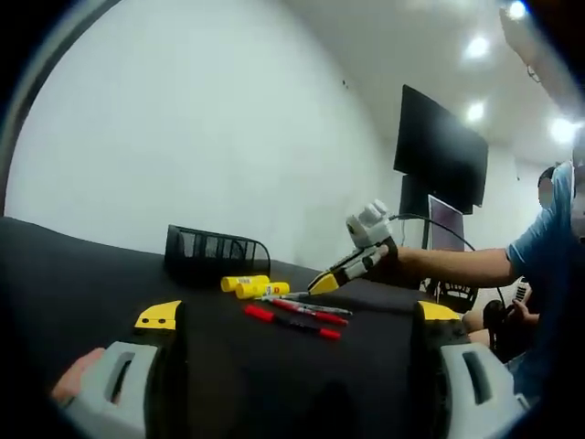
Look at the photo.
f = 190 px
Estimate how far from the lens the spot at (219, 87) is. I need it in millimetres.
about 570 millimetres
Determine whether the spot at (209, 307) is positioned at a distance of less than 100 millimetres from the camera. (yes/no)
no
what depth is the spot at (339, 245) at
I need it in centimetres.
about 138 centimetres
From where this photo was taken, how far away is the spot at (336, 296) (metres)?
about 0.44 metres
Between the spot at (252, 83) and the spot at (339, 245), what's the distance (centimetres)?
about 117 centimetres
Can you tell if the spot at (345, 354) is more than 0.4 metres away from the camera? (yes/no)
no
